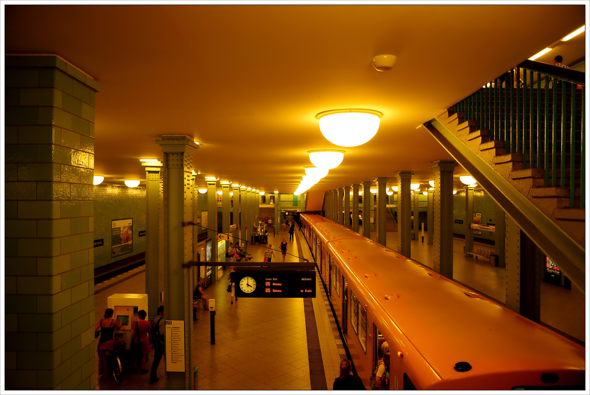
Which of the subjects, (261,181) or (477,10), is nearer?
(477,10)

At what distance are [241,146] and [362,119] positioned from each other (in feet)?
11.2

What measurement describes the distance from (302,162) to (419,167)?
3677 millimetres

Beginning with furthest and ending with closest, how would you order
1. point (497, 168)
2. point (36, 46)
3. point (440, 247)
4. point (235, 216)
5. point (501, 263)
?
1. point (235, 216)
2. point (501, 263)
3. point (440, 247)
4. point (497, 168)
5. point (36, 46)

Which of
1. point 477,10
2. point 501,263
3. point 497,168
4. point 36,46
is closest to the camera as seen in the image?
point 477,10

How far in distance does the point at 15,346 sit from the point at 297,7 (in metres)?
2.94

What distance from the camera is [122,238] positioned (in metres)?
18.0

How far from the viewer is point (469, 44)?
217cm

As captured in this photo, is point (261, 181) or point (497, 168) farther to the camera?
point (261, 181)

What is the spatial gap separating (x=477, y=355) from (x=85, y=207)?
3551mm

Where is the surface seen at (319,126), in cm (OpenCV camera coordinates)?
(32, -93, 415)

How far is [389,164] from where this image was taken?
9172 millimetres

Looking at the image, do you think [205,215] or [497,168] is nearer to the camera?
[497,168]

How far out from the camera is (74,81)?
2543 millimetres

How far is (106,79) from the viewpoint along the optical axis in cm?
280

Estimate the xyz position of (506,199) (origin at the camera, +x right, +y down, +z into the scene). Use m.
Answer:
(1.93, 0.02, 2.89)

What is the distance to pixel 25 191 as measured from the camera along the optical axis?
2242mm

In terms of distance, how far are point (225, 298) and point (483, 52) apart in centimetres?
1167

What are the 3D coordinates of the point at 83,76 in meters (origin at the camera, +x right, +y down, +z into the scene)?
(-1.74, -1.00, 2.61)

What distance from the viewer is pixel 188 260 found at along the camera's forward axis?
553 centimetres

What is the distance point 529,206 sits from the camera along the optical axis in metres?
2.66

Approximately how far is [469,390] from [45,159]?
12.0 feet

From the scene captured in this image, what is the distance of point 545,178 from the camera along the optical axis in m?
2.55
